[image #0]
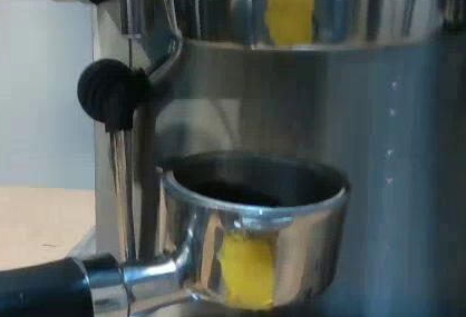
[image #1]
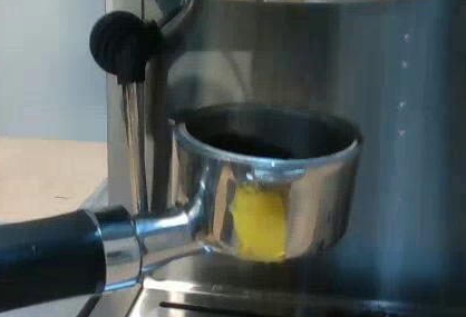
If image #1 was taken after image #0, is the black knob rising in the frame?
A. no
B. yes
B

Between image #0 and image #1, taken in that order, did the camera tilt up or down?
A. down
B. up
A

